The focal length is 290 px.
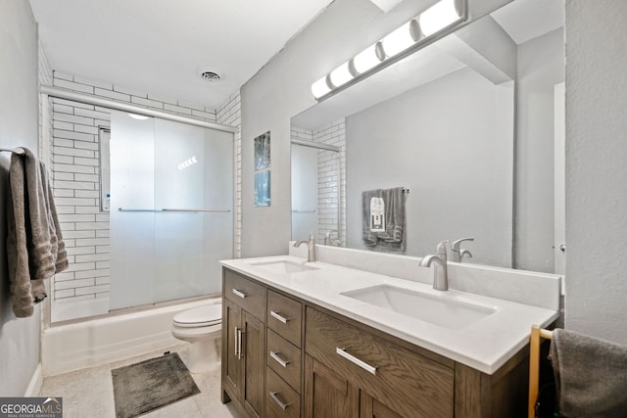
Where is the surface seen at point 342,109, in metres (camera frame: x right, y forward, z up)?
(0.18, 1.80, 0.62)

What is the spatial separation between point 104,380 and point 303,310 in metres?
1.89

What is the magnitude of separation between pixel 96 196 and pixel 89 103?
3.48ft

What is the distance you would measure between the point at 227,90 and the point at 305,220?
1841 millimetres

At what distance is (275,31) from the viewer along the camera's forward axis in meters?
2.12

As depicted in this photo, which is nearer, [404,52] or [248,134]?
[404,52]

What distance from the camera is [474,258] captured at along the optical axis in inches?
46.0

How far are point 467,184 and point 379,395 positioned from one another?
0.87 m

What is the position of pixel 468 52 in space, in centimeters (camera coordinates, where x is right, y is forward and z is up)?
(64, 120, 65)

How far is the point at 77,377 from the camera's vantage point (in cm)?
208

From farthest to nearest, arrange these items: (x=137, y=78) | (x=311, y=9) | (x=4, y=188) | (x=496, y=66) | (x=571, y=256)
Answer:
(x=137, y=78) → (x=311, y=9) → (x=4, y=188) → (x=496, y=66) → (x=571, y=256)

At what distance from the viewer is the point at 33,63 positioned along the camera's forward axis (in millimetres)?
1902

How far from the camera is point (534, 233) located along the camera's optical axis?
1021mm

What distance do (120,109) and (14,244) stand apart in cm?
159

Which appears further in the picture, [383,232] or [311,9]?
[311,9]

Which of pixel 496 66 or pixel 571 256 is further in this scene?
pixel 496 66

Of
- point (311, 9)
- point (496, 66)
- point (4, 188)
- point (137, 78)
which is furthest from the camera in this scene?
point (137, 78)

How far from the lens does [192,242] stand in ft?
9.70

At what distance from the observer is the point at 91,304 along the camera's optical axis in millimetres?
2875

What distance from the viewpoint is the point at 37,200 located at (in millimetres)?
1346

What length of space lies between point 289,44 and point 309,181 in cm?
110

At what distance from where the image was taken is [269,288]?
1349 mm

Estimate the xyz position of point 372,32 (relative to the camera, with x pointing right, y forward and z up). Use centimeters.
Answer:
(32, 159, 96)
